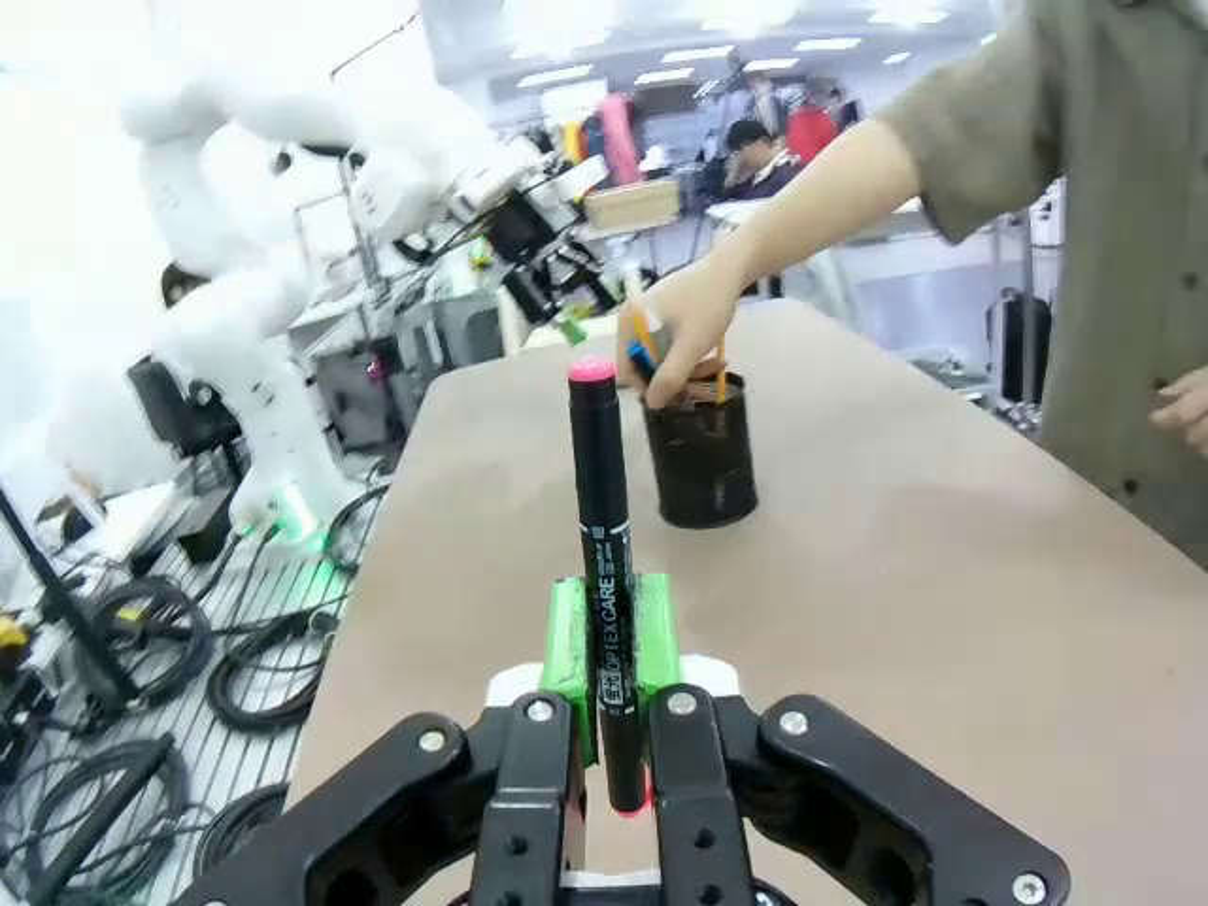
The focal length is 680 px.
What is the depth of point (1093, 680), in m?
0.289
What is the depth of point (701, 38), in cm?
446.6
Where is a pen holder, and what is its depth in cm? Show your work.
Location: (699, 435)
Edges: (692, 385), (713, 525)
Size in pixels = √((713 − 692)² + (525 − 385)²) = 142 px
Actual size ≈ 10.5 cm
Distance = focal length × actual size / size in pixels = 680 × 10.5 / 142 = 50.3 cm
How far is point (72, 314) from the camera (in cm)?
214.2
